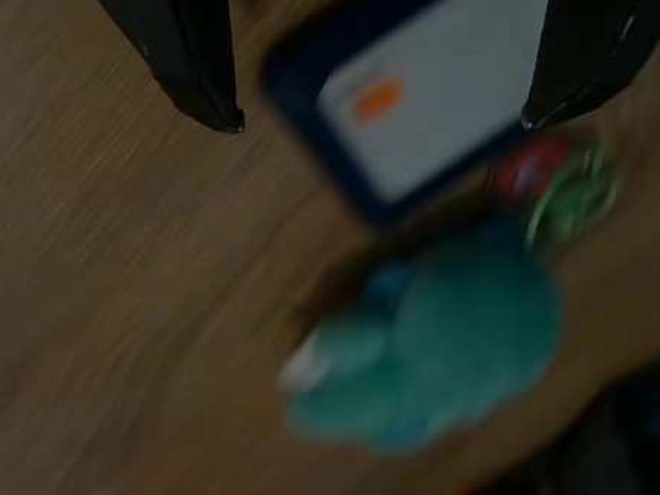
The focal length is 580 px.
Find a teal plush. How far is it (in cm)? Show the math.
Position in the image: (453, 327)
Endpoints: (289, 405), (555, 289)
Size in the image = √((555 − 289)² + (405 − 289)²) = 290 px
Physical size ≈ 10.6 cm
Depth = focal length × physical size / size in the image = 580 × 10.6 / 290 = 21.2 cm
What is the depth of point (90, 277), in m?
0.16
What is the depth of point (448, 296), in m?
0.20
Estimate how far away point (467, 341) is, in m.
0.20
